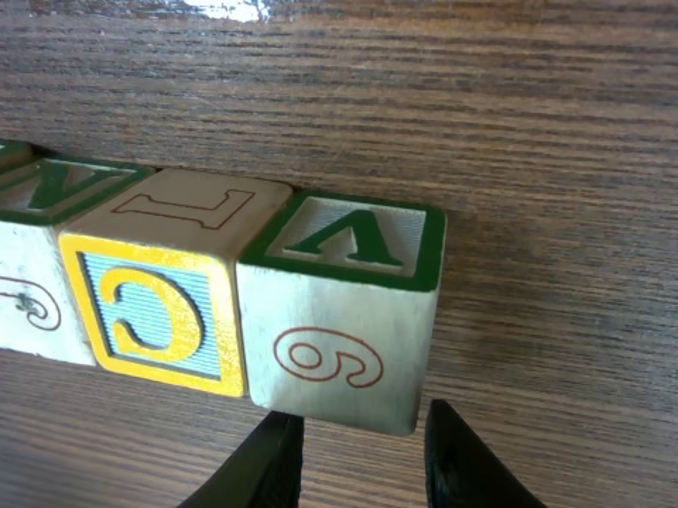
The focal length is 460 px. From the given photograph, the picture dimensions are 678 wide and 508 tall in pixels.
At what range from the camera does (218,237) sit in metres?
0.070

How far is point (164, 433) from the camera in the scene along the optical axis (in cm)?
14.3

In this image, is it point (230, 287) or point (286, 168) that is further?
point (286, 168)

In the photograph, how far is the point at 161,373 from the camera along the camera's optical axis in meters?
0.081

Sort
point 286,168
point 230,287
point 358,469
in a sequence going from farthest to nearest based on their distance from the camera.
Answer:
1. point 358,469
2. point 286,168
3. point 230,287

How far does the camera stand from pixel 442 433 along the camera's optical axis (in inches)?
3.04

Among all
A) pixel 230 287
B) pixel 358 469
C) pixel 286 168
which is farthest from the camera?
pixel 358 469

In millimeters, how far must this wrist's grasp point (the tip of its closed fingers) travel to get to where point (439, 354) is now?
22

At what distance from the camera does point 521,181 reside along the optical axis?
78 millimetres

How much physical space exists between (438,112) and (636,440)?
0.086m

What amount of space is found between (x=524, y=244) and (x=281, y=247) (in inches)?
1.79

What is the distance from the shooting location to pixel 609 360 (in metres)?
0.091

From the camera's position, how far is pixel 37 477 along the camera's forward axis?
179 millimetres

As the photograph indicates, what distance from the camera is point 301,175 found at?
0.290 feet

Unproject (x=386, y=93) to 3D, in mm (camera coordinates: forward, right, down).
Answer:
(77, 8, -27)

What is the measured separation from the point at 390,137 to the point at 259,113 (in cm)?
2.4

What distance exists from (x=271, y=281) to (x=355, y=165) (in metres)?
0.031

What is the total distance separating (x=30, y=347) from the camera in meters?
0.087

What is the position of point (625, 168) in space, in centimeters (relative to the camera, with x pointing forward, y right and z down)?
(7.3, 4.7, -1.4)

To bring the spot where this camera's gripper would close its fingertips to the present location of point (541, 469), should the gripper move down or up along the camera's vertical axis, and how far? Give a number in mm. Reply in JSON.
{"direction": "down", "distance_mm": 19}

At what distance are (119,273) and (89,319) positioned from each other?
0.013 meters

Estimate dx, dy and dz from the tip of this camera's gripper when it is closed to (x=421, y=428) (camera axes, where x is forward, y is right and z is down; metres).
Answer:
(0.019, 0.016, 0.009)

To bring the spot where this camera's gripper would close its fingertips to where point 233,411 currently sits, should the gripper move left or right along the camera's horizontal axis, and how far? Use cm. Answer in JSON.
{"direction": "left", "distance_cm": 3.4}

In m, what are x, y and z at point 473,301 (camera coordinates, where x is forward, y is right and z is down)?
(0.092, 0.028, 0.010)

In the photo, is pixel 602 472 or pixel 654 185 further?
pixel 602 472

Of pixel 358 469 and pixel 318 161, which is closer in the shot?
pixel 318 161

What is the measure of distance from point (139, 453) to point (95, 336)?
3.58 inches
